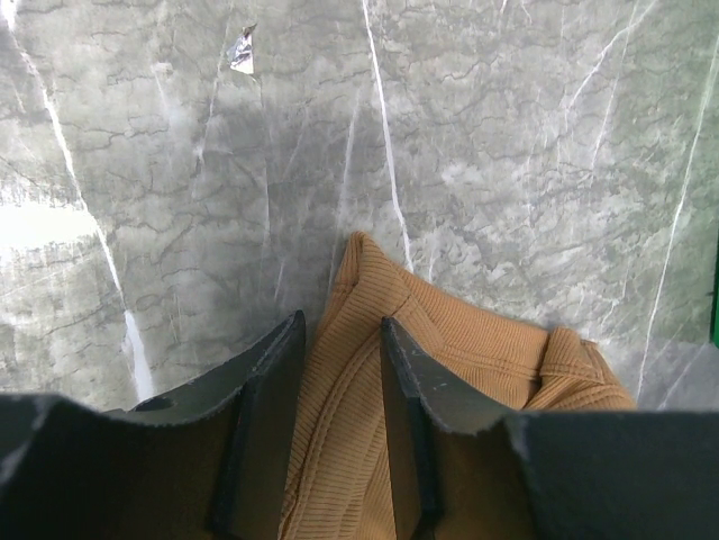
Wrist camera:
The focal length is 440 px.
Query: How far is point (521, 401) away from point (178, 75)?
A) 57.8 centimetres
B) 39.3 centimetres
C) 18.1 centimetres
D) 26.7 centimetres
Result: C) 18.1 centimetres
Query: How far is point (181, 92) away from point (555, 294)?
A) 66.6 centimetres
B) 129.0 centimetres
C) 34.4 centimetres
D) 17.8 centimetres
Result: D) 17.8 centimetres
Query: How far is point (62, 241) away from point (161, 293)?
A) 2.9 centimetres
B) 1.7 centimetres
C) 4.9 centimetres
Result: A) 2.9 centimetres
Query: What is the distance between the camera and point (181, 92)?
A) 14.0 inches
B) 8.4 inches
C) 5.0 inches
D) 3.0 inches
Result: C) 5.0 inches
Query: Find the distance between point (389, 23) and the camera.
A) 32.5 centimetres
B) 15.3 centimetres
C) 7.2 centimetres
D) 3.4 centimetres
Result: B) 15.3 centimetres
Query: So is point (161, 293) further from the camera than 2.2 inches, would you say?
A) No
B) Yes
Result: B) Yes
